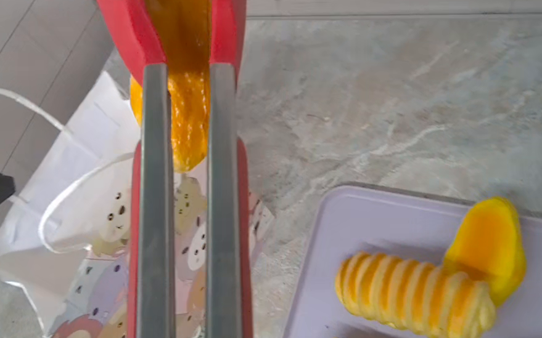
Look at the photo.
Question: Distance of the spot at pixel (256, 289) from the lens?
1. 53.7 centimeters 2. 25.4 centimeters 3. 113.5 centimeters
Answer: 1. 53.7 centimeters

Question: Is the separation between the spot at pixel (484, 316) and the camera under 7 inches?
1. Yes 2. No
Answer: 2. No

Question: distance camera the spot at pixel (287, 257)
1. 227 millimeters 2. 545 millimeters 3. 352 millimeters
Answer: 2. 545 millimeters

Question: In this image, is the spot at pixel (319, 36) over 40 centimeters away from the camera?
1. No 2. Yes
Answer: 2. Yes

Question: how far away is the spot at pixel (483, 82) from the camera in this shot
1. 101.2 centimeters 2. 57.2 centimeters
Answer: 2. 57.2 centimeters

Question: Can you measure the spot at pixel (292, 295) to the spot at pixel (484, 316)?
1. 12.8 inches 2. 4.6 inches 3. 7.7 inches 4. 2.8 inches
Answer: 3. 7.7 inches

